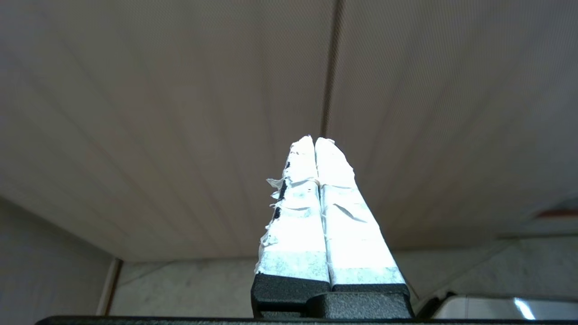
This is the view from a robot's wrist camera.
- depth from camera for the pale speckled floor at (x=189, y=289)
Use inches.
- About 27.3 in.
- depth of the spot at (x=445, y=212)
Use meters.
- About 0.509 m.
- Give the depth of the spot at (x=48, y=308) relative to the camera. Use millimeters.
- About 520 mm.
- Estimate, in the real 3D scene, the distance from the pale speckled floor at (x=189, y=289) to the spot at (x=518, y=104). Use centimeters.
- About 71.0 cm.
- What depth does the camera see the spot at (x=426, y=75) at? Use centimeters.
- About 24.1 cm.
